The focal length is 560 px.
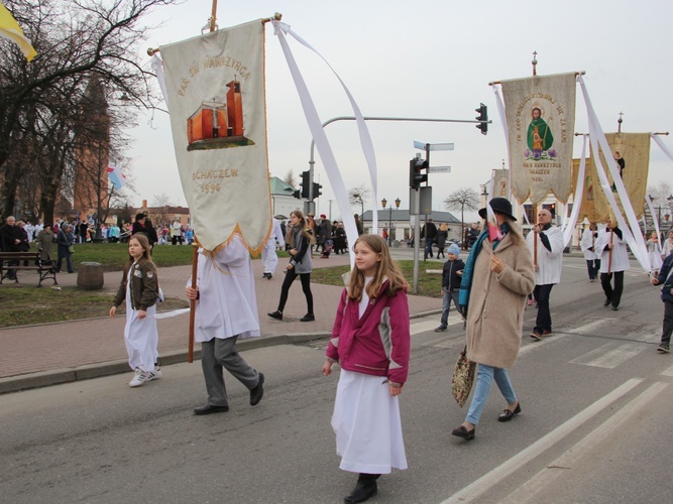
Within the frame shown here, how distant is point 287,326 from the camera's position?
369 inches

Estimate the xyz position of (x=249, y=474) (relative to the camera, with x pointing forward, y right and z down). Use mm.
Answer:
(3813, -598, 1531)

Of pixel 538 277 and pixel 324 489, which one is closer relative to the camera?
pixel 324 489

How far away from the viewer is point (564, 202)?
32.9 feet

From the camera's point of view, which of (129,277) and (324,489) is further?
(129,277)

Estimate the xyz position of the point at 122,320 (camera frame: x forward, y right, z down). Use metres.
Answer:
(9.38, -3.65, 1.16)

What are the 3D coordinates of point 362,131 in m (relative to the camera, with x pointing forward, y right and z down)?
(4.23, 0.20, -0.92)

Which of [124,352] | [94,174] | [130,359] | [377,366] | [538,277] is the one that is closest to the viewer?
[377,366]

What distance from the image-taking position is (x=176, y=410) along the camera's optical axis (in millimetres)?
5170

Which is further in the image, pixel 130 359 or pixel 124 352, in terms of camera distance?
pixel 124 352

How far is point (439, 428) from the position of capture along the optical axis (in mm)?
4749

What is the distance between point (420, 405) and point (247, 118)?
3.13m

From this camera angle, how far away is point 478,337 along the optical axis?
4534mm

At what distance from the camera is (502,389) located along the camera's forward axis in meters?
4.91

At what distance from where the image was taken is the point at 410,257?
27.9m

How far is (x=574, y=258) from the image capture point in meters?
34.5

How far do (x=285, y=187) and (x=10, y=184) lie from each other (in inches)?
2065

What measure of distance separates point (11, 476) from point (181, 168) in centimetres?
283

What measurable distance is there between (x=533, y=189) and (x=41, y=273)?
1198cm

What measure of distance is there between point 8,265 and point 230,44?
470 inches

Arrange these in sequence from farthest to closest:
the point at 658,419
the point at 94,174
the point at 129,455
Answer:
the point at 94,174 > the point at 658,419 > the point at 129,455

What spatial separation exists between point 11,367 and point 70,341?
4.76 ft

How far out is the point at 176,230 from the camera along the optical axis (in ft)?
131
